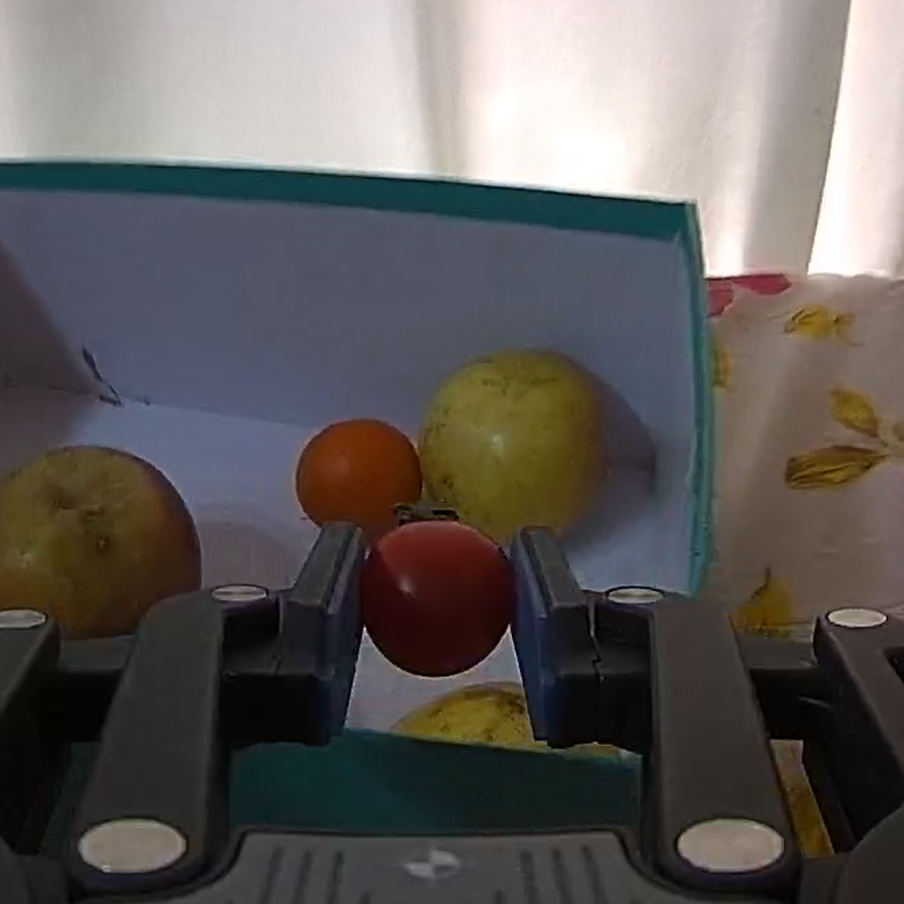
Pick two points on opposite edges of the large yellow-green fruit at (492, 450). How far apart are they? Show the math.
True span ≈ 5.8 cm
Edge pixels: (422, 465), (601, 427)
Span in pixels = √((601 - 422)² + (465 - 427)²) = 183 px
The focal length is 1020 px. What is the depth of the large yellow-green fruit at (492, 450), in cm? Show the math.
Distance = focal length · true span / span in pixels = 1020 · 5.8 / 183 = 32.3 cm
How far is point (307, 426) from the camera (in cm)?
39.2
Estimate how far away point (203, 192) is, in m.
0.348
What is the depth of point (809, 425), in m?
0.383
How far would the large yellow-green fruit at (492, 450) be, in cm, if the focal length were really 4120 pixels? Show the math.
Distance = focal length · true span / span in pixels = 4120 · 5.8 / 183 = 130.6 cm
